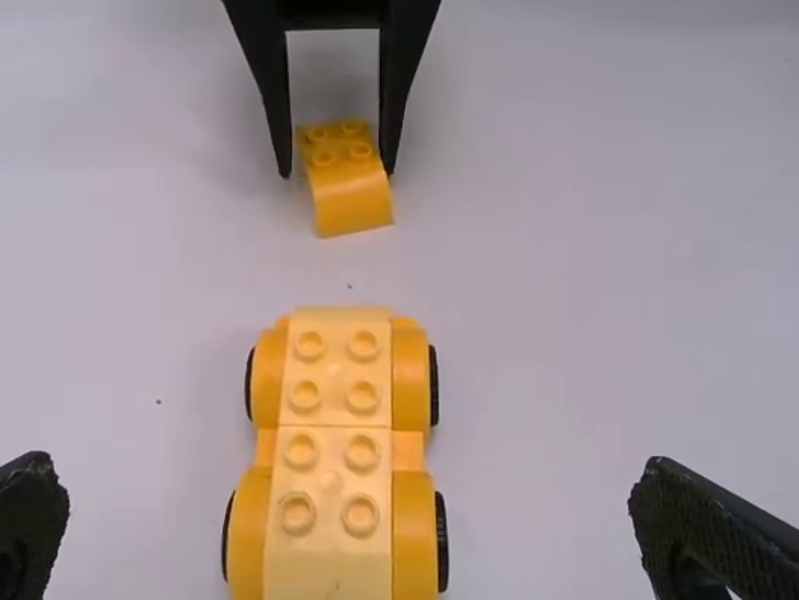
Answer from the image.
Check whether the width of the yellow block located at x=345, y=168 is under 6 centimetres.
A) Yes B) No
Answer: A) Yes
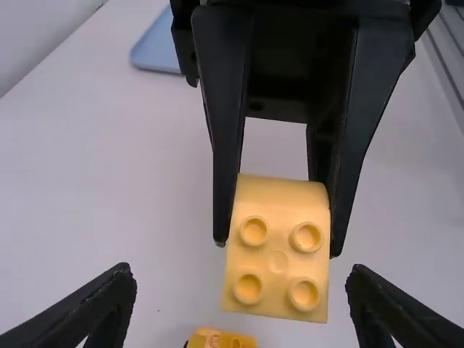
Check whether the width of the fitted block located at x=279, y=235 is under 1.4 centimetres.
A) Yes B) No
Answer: B) No
